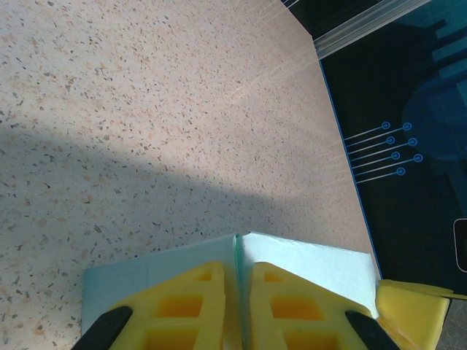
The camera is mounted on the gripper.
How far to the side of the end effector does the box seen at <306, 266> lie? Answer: Right 3.0cm.
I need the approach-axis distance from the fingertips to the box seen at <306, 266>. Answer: 2.4cm.
